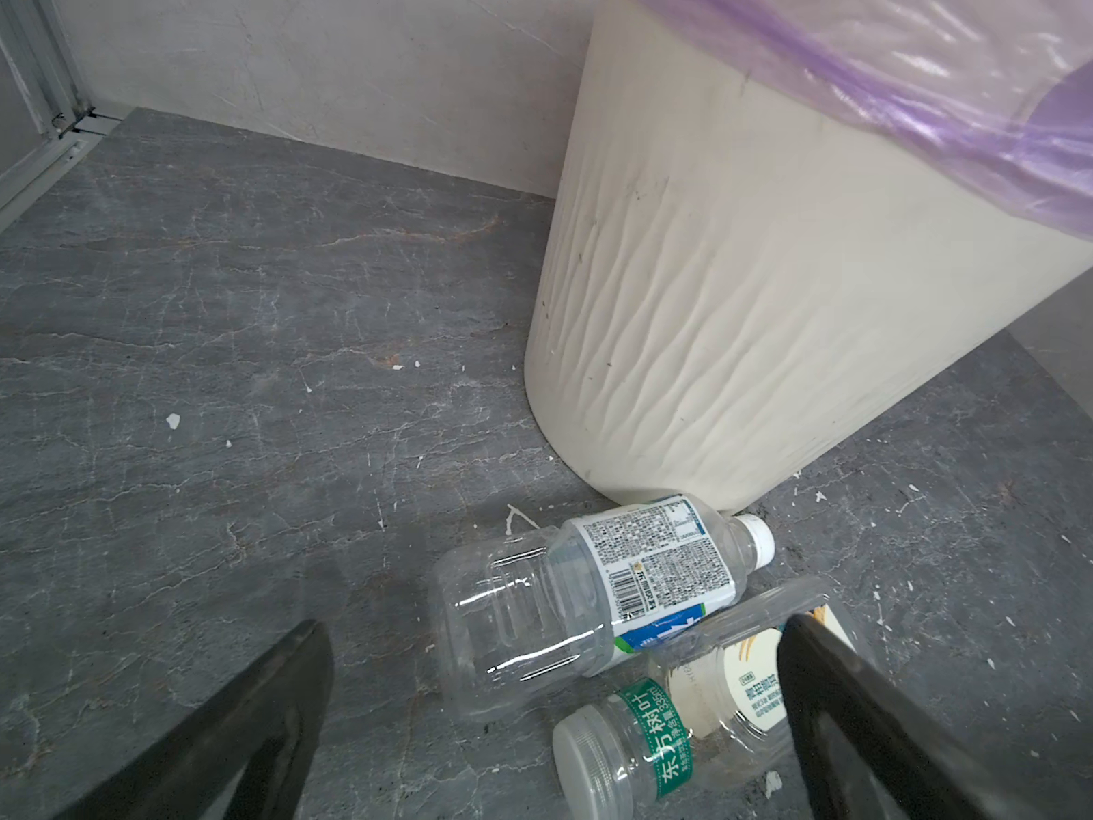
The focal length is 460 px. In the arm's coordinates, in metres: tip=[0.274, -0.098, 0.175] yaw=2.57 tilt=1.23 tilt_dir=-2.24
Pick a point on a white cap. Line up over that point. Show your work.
White cap: at (755, 525)
Going straight down, the gripper lands at: (462, 763)
Error right in the picture ≈ 0.156 m
Error up in the picture ≈ 0.104 m
Picture right, in the arm's axes = (cos(yaw), sin(yaw)) = (cos(2.57), sin(2.57)) = (-0.841, 0.541)
Picture up, in the arm's axes = (-sin(yaw), cos(yaw)) = (-0.541, -0.841)
Move = error right × picture right + error up × picture up = 0.156 × (-0.841, 0.541) + 0.104 × (-0.541, -0.841) = (-0.187, -0.003) m
New position = tip + move = (0.274, -0.098) + (-0.187, -0.003) = (0.087, -0.101) m
Distance to move = √((-0.187)² + (-0.003)²) = 0.187 m
Already lined up (within 0.02 m)? 0.187 ≥ 0.02, so no
